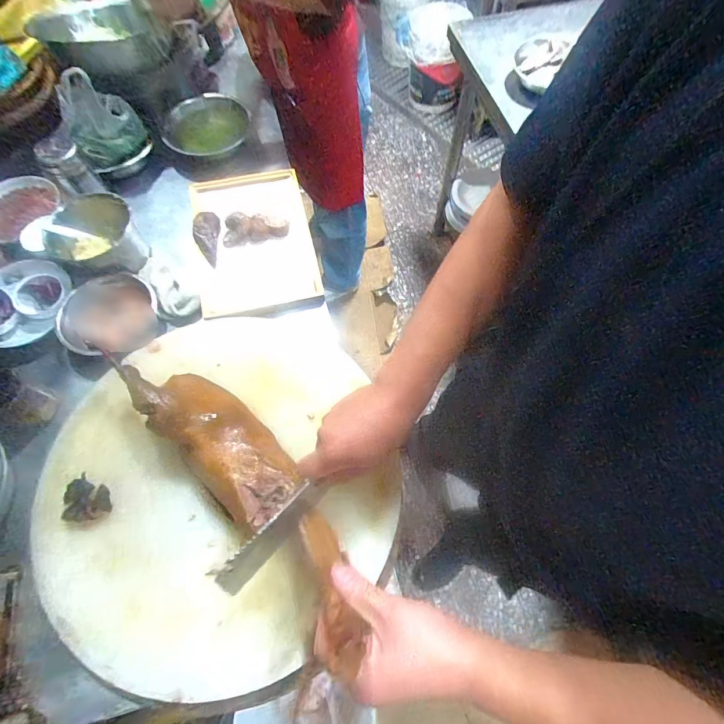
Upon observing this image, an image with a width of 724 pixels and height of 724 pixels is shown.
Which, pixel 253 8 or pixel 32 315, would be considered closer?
pixel 32 315

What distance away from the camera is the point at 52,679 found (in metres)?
0.551

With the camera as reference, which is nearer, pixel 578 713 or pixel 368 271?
pixel 578 713

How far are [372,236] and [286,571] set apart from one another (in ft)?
4.775

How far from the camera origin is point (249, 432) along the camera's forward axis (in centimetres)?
50.8

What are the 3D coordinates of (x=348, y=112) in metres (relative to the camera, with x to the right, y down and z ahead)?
(-0.043, -0.820, 1.305)

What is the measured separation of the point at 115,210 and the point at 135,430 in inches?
20.03

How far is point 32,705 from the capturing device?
52.1 cm

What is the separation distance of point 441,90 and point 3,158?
177.6 cm

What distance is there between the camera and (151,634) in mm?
435

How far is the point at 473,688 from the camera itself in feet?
1.022

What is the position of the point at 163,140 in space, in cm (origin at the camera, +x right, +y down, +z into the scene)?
(-44.2, -49.3, 88.2)

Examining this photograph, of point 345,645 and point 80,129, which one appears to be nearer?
point 345,645

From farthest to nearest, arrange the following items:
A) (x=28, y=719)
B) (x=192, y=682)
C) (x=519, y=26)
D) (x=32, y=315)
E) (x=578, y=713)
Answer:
1. (x=519, y=26)
2. (x=32, y=315)
3. (x=28, y=719)
4. (x=192, y=682)
5. (x=578, y=713)

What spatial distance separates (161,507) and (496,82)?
124.4 cm

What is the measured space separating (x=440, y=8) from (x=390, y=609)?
224.0 cm

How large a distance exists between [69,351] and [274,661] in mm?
603

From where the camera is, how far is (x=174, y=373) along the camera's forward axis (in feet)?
1.876

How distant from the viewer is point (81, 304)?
2.320 ft

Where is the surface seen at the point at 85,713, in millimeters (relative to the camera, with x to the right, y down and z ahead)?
(-370, 471, 532)

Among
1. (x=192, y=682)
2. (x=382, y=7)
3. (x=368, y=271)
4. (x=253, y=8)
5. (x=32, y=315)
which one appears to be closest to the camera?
(x=192, y=682)

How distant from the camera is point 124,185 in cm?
84.2

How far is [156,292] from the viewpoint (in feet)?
2.371
